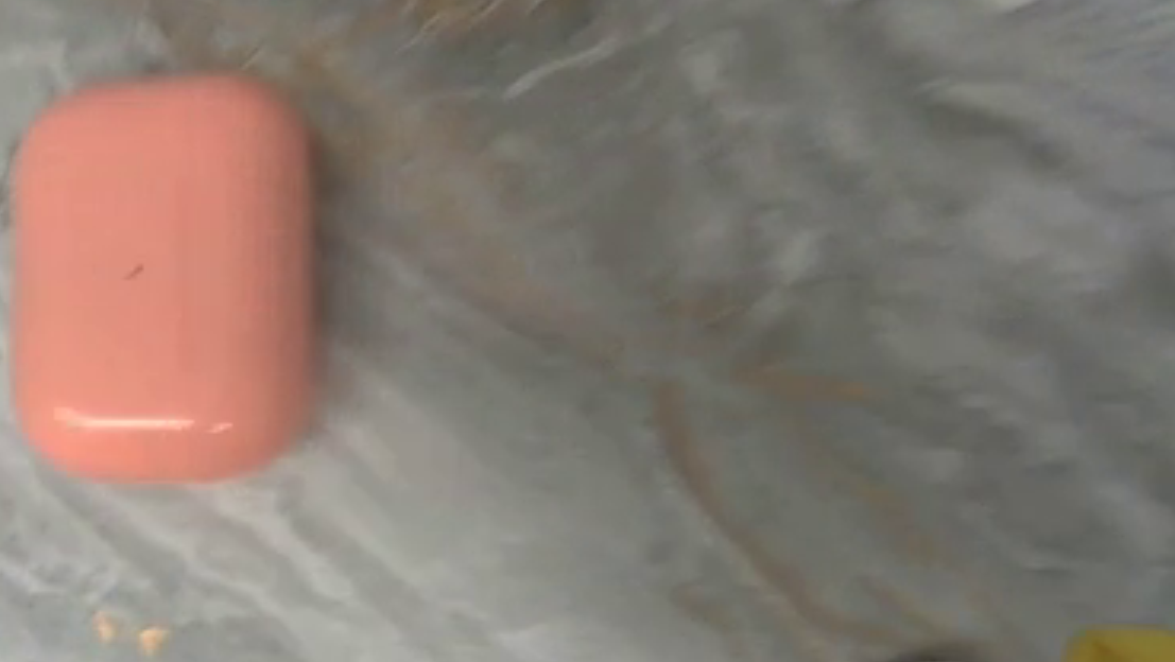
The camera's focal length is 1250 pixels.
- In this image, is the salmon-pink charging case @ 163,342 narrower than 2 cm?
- nope
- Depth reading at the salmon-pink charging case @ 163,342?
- 17.0 cm
